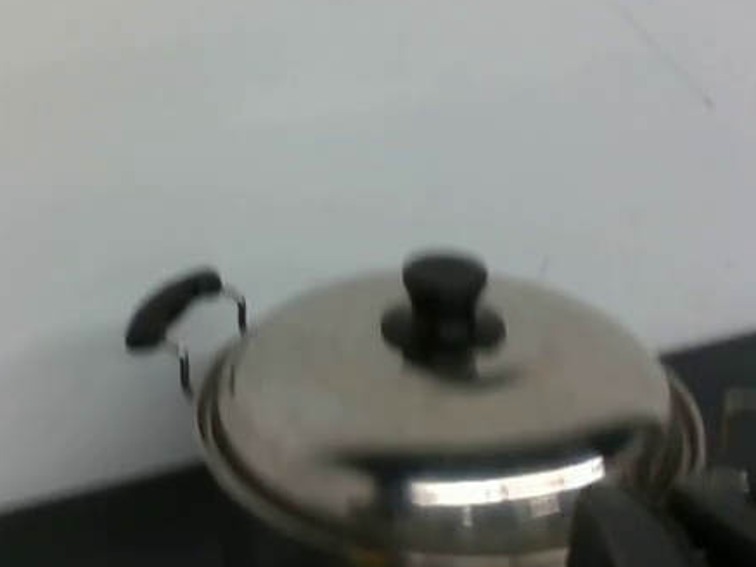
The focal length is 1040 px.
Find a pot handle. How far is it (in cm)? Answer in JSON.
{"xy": [170, 299], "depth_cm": 59.2}
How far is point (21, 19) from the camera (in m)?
0.53
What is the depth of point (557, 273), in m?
0.70
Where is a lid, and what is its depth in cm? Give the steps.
Position in the image: (431, 407)
Opposite edges: (207, 382), (664, 423)
Apparent size = √((664 - 207)² + (423 - 382)²) = 459 px
Actual size ≈ 21.3 cm
Distance from the camera = focal length × actual size / apparent size = 1040 × 21.3 / 459 = 48.3 cm
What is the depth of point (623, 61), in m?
0.64
